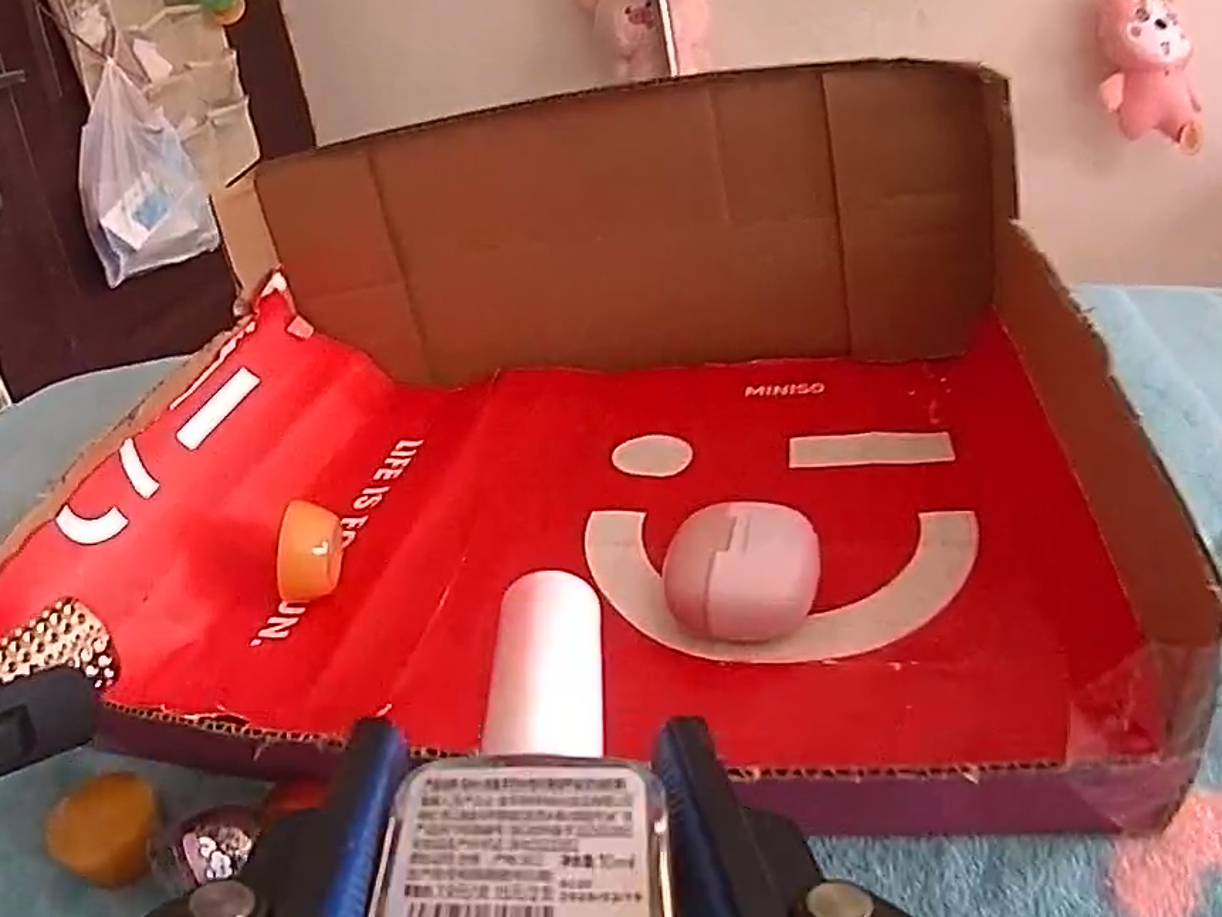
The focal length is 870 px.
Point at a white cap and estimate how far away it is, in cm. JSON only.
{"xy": [547, 670], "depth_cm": 12.4}
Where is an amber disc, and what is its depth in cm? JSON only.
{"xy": [97, 819], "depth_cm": 22.0}
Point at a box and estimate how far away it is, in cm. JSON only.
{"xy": [1097, 457], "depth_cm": 20.9}
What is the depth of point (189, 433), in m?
0.369
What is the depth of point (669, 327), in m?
0.395
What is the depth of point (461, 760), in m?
0.105
